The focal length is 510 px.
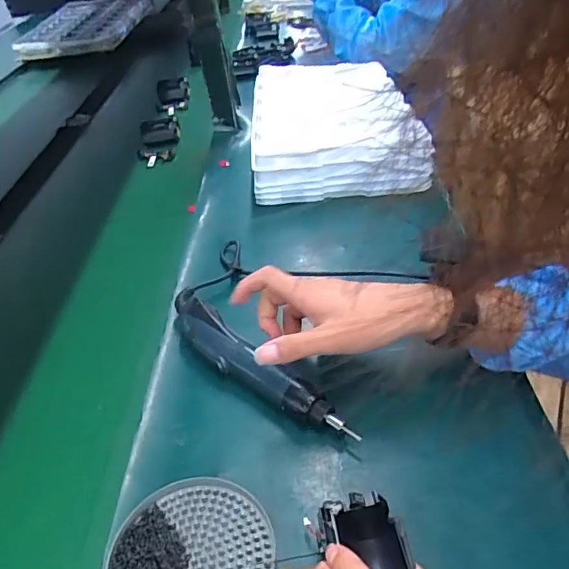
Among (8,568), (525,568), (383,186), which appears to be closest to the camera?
(525,568)

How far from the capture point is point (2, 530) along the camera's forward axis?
41.2cm

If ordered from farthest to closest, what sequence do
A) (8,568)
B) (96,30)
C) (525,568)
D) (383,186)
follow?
(96,30), (383,186), (8,568), (525,568)

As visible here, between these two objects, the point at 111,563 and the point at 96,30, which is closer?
the point at 111,563

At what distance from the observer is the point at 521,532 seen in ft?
1.191

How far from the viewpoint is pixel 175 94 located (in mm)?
1076

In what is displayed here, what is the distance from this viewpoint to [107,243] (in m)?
0.689

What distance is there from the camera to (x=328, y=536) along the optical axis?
0.322 m

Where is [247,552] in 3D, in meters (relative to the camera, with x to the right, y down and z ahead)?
(-0.026, 0.189, 0.357)

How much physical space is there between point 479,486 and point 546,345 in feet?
0.445

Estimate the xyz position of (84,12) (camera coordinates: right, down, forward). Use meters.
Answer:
(-0.635, -0.864, 1.614)

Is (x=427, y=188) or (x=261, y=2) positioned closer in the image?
(x=427, y=188)

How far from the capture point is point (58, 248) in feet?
2.785

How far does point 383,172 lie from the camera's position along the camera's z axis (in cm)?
69.3

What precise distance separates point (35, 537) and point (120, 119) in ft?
3.191

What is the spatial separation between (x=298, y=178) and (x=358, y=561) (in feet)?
1.658

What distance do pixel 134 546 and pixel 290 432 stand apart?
15.1 centimetres

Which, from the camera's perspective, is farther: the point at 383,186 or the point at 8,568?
the point at 383,186

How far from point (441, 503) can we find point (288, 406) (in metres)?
0.142

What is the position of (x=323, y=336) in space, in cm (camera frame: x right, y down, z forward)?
(3.2, 4.2, 41.5)

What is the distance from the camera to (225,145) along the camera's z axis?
866mm

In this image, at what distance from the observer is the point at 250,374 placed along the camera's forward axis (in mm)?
468

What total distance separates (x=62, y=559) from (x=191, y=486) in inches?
4.36
